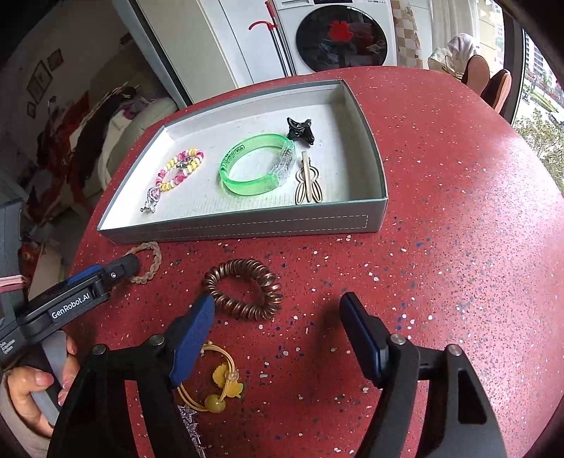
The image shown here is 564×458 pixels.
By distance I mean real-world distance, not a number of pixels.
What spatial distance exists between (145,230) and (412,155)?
261mm

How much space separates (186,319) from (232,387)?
0.060 m

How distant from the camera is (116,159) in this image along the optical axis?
0.769 m

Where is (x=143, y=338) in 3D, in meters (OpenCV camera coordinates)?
(-0.115, 0.085, 0.149)

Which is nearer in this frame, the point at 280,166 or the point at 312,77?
the point at 280,166

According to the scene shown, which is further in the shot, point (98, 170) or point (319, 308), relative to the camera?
point (98, 170)

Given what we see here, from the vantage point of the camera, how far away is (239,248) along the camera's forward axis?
16.7 centimetres

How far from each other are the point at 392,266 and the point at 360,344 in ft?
0.220

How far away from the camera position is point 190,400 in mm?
110

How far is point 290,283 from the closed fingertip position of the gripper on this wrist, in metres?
0.017

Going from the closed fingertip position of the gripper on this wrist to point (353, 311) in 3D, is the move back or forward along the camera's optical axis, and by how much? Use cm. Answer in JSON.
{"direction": "back", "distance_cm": 3.5}

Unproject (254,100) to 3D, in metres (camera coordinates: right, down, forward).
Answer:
(-0.030, -0.193, 0.253)

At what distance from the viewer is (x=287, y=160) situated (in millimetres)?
178

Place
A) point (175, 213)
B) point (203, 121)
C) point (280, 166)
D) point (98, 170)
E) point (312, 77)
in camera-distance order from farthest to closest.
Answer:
point (98, 170), point (312, 77), point (203, 121), point (175, 213), point (280, 166)

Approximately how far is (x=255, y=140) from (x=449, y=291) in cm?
22.0

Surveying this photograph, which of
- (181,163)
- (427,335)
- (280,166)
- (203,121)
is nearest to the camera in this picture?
(427,335)

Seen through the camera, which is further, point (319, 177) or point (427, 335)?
point (319, 177)

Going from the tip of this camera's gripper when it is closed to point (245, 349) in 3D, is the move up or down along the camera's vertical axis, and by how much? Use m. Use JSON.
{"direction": "down", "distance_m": 0.034}

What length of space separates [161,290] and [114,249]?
125 mm

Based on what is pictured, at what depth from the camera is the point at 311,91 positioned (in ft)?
0.759

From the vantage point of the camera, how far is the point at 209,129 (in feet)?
0.950

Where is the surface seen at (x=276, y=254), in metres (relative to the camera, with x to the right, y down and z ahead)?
(0.000, 0.010, 0.156)

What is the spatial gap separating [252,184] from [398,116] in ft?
0.662

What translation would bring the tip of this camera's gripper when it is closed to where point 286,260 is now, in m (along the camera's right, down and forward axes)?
(0.006, -0.022, 0.022)

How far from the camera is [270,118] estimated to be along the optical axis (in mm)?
253

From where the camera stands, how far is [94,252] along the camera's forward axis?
0.792 ft

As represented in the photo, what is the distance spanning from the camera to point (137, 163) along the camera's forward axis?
0.251m
